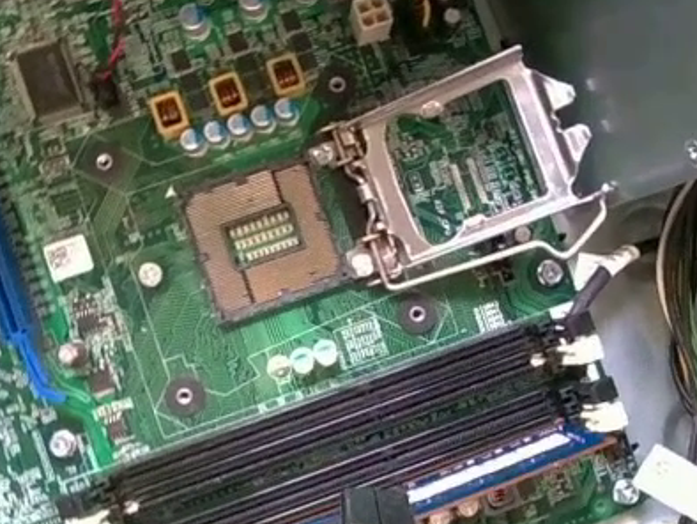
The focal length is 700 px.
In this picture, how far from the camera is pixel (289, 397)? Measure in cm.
21.0 centimetres
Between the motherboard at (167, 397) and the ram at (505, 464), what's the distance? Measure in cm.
10.0 centimetres
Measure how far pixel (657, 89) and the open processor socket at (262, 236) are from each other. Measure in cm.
11.3 centimetres
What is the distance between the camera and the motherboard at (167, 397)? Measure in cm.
20.7 centimetres
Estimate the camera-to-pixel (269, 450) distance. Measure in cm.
20.3 centimetres
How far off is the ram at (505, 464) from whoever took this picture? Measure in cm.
18.6 centimetres
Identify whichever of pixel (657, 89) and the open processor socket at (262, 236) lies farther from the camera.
The open processor socket at (262, 236)
